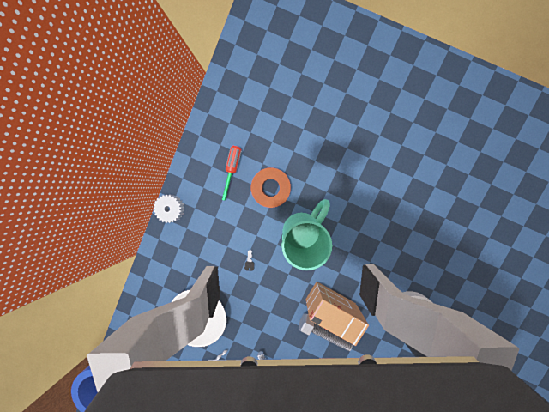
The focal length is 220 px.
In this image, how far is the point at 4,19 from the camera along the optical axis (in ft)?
1.23

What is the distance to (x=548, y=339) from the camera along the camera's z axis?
0.40m

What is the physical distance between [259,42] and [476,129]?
0.41 m

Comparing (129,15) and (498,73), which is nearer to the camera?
(498,73)

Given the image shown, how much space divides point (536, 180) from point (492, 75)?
19.8 cm

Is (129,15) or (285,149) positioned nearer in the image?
(285,149)

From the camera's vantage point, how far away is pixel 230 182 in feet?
1.33

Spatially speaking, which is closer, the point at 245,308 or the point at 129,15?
the point at 245,308

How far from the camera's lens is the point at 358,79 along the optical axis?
0.38m

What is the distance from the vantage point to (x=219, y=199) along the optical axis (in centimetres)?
40.8

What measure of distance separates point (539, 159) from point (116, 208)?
1.16m

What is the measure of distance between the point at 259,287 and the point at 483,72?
1.785 feet

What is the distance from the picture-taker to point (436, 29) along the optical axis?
1.16m

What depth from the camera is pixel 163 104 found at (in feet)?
2.75

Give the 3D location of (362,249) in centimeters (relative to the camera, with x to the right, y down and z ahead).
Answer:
(16.3, 8.1, 40.3)

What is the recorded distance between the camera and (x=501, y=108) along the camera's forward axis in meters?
0.37

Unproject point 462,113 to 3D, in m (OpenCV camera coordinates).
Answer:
(0.325, -0.159, 0.374)
